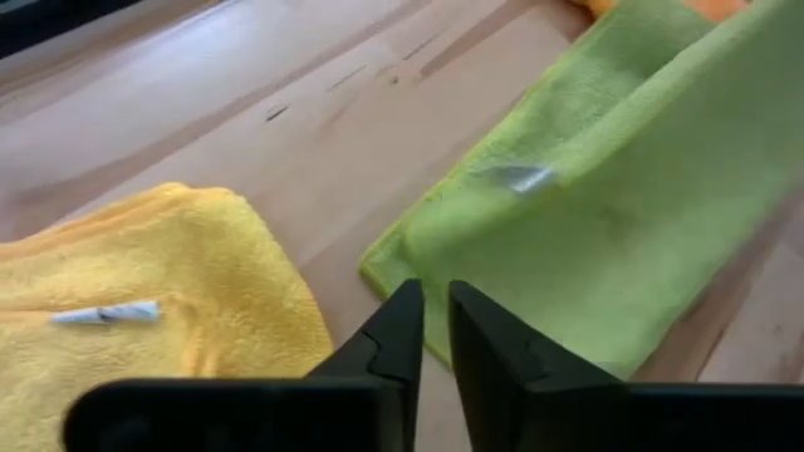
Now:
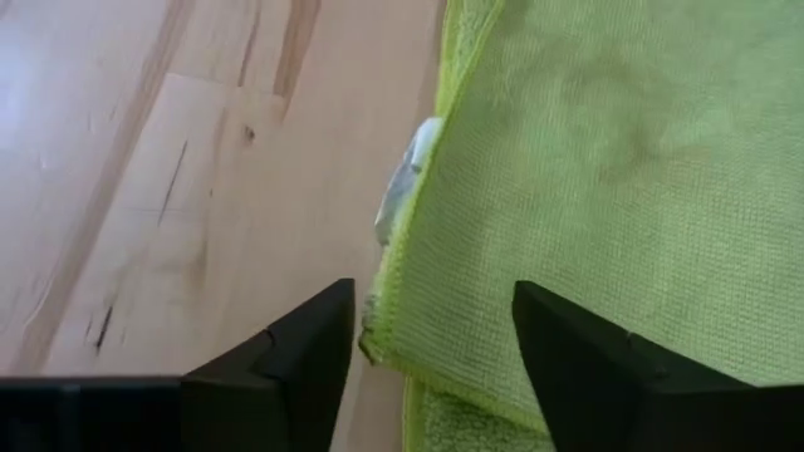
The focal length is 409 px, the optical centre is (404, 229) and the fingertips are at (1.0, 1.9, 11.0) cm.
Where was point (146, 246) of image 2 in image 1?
[317, 95]
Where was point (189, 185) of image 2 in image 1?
[353, 83]
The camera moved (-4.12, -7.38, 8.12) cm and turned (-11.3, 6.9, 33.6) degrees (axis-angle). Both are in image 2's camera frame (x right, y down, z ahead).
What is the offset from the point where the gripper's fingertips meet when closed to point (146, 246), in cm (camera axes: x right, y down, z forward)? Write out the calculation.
Match in image 1: (317, 95)
Lens distortion: small
With the camera's turn undone = (317, 95) rotated by (11.3, -6.9, -33.6) degrees = (165, 92)
Disparity in y = 92 - 246 = -154 px
Pixels from centre = 92 - 229 = -137 px
Depth = (focal length * move down - pixels from centre * move ahead) / disparity = (409 * (-7.38) - (-137) * 8.12) / (-154) = (-3018.42 - (-1112.44)) / (-154) = -1905.98 / (-154) = 12.4 cm
Right of the camera = (x - centre x) * depth / focal length = (146 - 404) * 12.4 / 409 = -7.8 cm
Down from the camera = (y - centre y) * depth / focal length = (246 - 229) * 12.4 / 409 = 0.5 cm
Offset = (right, down, depth) - fingertips = (-7.8, 0.5, 12.4) - (1.0, 1.9, 11.0) = (-8.8, -1.4, 1.4) cm
Between the fingers? no
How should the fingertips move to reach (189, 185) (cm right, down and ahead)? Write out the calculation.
Match in image 1: (353, 83)
Lens distortion: small
With the camera's turn undone = (353, 83) rotated by (11.3, -6.9, -33.6) degrees = (191, 58)
Disparity in y = 58 - 185 = -127 px
Pixels from centre = 58 - 229 = -171 px
Depth = (focal length * move down - pixels from centre * move ahead) / disparity = (409 * (-7.38) - (-171) * 8.12) / (-127) = (-3018.42 - (-1388.52)) / (-127) = -1629.9 / (-127) = 12.8 cm
Right of the camera = (x - centre x) * depth / focal length = (189 - 404) * 12.8 / 409 = -6.7 cm
Down from the camera = (y - centre y) * depth / focal length = (185 - 229) * 12.8 / 409 = -1.4 cm
Offset = (right, down, depth) - fingertips = (-6.7, -1.4, 12.8) - (1.0, 1.9, 11.0) = (-7.7, -3.3, 1.8) cm
Between the fingers? no
